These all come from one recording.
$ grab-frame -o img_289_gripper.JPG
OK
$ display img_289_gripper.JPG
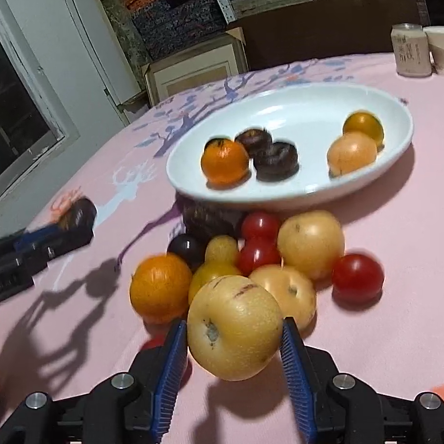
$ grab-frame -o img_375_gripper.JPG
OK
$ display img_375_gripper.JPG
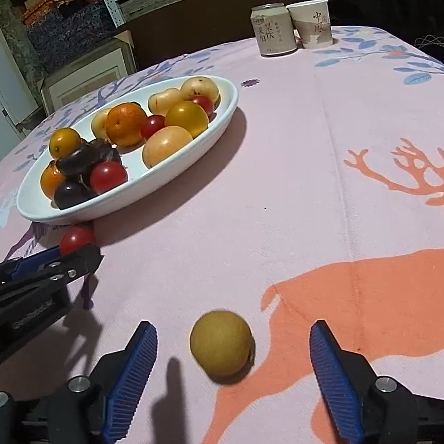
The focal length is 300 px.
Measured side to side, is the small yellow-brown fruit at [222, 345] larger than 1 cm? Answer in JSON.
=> {"answer": true}
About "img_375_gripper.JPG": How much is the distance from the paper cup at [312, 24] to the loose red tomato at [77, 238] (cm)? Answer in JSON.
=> {"answer_cm": 45.6}
